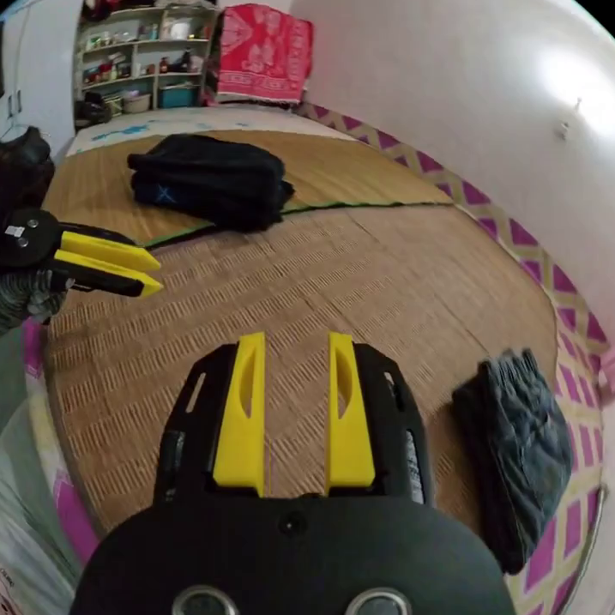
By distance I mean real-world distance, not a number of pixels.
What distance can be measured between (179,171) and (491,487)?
91.4cm

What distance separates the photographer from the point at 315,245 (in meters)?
0.602

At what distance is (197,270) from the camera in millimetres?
450

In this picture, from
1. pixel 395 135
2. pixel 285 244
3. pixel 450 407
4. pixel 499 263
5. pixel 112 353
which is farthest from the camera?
pixel 395 135

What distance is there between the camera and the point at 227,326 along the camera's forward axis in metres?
0.391

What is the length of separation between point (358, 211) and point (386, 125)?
59.65 inches

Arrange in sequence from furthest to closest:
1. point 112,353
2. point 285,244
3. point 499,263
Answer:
1. point 499,263
2. point 285,244
3. point 112,353

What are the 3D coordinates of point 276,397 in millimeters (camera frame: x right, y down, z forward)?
(-45, 132, 338)

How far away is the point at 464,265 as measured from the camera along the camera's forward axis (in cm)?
84.4

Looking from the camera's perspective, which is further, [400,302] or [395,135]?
[395,135]

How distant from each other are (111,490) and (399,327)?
584mm

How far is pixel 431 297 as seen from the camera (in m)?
0.619

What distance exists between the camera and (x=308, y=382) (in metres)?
0.367

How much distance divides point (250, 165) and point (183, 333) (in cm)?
40.5

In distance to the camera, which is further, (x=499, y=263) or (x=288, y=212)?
(x=499, y=263)

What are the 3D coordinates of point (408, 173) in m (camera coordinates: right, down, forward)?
(0.693, -0.929, 1.467)

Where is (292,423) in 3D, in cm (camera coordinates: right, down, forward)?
(-2.0, 16.4, 31.9)

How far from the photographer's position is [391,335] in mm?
483

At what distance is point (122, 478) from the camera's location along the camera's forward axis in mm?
203

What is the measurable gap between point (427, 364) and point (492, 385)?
0.144 metres

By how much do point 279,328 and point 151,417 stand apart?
249mm

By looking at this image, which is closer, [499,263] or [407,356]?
[407,356]

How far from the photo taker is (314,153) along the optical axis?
1.141m
